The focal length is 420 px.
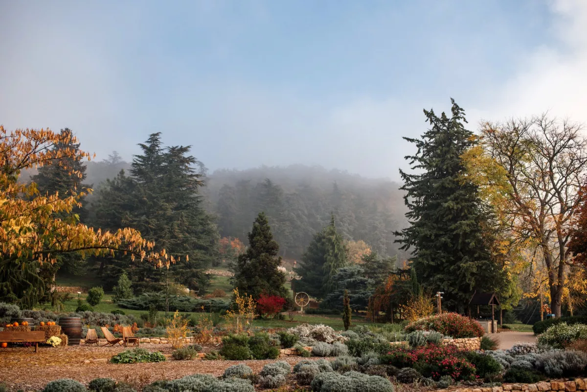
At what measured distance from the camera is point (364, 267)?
3553 centimetres

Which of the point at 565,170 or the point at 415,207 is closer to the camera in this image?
the point at 565,170

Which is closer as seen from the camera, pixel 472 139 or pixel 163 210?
pixel 472 139

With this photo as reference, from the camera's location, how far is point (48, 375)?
7734 mm

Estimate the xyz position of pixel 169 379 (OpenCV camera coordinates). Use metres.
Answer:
(-2.14, 3.16, 7.31)

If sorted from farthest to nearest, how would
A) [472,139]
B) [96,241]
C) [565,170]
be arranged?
1. [472,139]
2. [565,170]
3. [96,241]

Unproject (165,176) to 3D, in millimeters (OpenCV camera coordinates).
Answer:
(-12846, -1990, 42625)

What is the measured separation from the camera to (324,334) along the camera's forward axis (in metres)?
13.5

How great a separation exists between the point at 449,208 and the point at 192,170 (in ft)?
92.2

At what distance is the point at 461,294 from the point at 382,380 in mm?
18416

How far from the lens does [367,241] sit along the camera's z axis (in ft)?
255

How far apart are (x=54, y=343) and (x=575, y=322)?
17.7 meters

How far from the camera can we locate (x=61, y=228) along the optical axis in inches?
249

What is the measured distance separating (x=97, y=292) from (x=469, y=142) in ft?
74.4

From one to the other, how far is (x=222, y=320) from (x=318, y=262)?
65.6 feet

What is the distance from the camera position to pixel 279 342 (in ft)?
41.2

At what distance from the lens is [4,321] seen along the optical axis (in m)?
13.8

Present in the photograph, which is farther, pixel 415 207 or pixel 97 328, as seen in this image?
pixel 415 207

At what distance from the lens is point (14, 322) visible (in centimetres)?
1234

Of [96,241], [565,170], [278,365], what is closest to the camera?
[96,241]

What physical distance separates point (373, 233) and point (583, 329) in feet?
220

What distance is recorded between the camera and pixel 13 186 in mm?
6512

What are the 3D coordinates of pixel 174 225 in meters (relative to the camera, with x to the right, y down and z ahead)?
(-10.82, 2.70, 38.72)
